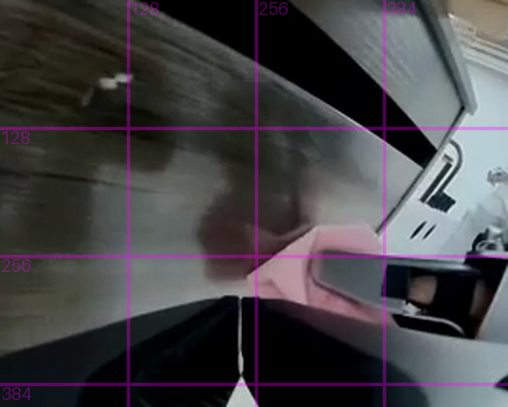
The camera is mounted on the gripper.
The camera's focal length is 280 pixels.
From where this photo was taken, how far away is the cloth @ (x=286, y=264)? Around 205 millimeters.
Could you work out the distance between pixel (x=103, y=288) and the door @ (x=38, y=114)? Close to 98 millimeters.
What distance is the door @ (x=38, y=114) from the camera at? Depth: 72 millimeters.
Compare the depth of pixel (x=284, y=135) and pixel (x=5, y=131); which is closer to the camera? pixel (x=5, y=131)
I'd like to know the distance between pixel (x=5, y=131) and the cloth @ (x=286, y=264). It's about 181 millimeters.
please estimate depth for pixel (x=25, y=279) The depth is 107 millimeters.
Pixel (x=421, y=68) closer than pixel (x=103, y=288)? no
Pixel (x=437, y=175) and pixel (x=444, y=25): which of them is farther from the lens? Pixel (x=437, y=175).
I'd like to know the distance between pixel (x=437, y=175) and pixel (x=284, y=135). It's about 1177 millimeters.
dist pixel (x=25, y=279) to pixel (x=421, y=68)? Close to 251 millimeters.
